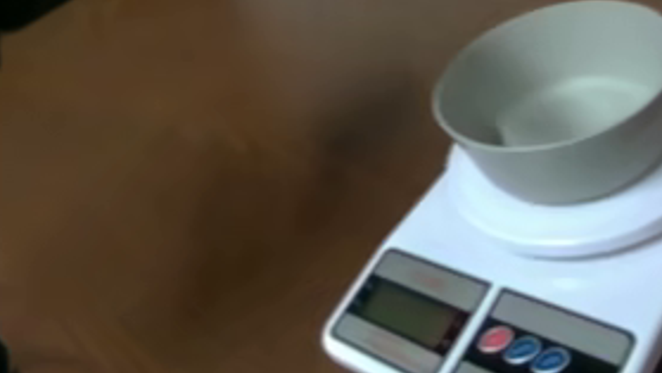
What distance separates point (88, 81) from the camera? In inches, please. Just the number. 33.4
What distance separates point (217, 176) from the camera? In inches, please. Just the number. 23.0
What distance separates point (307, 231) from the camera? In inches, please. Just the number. 19.2
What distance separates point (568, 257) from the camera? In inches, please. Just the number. 13.7
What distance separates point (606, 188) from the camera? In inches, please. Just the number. 13.3
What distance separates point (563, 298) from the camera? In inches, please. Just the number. 13.3
